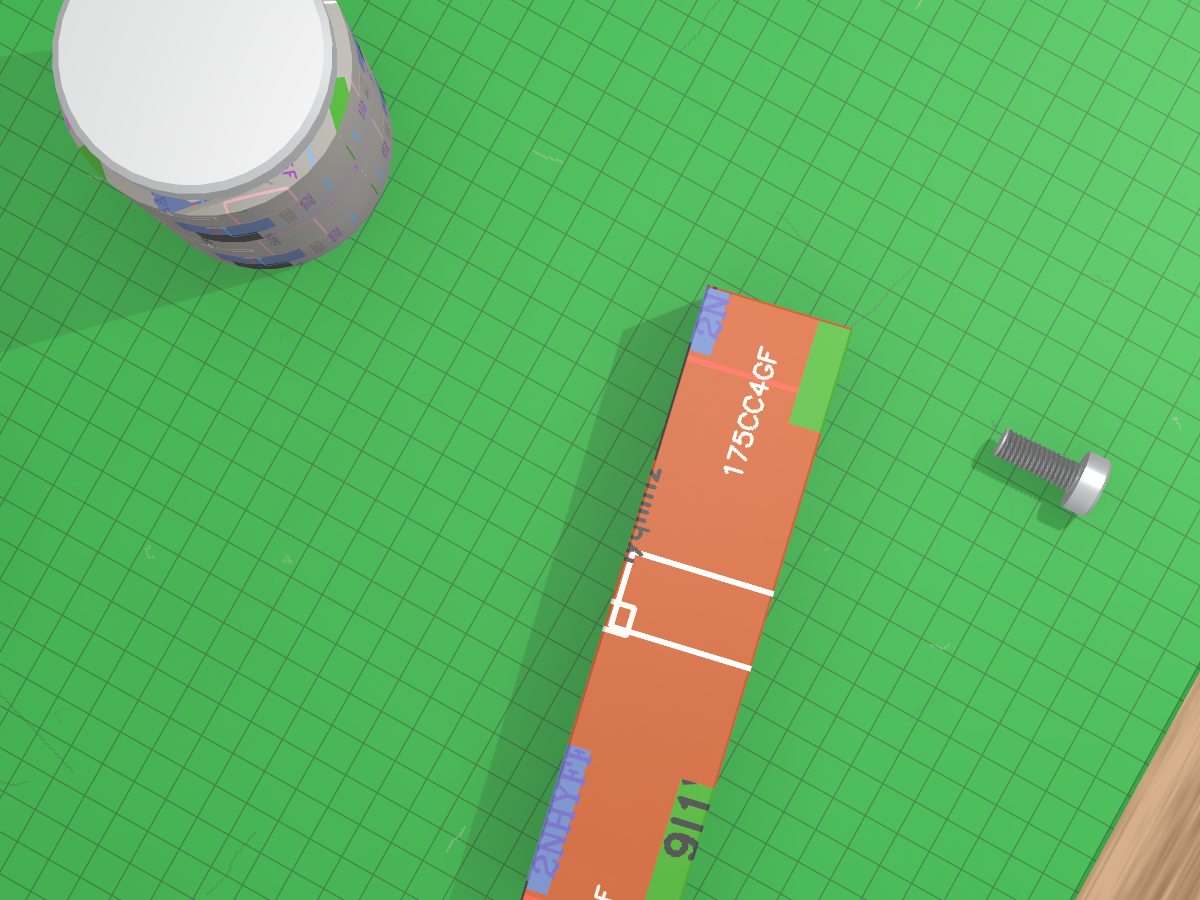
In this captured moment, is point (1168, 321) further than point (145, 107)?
Yes

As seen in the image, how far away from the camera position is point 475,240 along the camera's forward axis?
2.635 feet

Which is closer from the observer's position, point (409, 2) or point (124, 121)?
point (124, 121)

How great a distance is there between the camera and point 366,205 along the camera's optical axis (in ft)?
2.57

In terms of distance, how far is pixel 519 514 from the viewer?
2.621ft

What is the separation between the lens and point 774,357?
76.2cm

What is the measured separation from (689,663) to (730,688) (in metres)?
0.01

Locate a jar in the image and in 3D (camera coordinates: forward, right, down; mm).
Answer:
(228, 119), at (660, -95, -85)

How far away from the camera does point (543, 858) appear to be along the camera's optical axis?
756 mm

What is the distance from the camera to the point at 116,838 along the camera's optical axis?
79.5 cm

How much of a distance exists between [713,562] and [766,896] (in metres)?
0.11

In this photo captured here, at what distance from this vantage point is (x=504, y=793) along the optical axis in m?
0.80

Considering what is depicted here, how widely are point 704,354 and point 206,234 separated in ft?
0.49

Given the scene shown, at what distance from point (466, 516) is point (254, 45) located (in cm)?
19.2

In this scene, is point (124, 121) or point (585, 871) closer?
point (124, 121)

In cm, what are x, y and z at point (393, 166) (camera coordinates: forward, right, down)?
(80.4, -6.5, -8.9)

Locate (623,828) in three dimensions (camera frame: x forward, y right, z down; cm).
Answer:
(75.6, 0.7, 11.1)

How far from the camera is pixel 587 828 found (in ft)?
2.48
